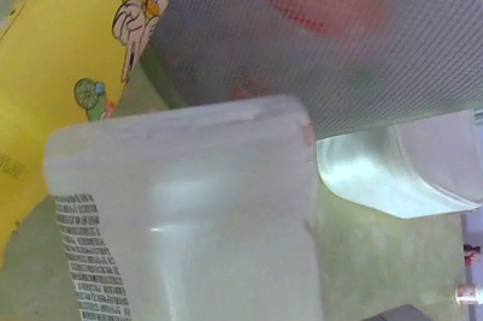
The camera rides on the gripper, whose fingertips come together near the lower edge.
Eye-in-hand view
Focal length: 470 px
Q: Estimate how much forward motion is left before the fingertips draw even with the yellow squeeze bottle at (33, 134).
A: Roughly 11 centimetres ahead of the tips.
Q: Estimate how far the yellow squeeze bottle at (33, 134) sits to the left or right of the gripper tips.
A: 10 centimetres to the left, approximately.
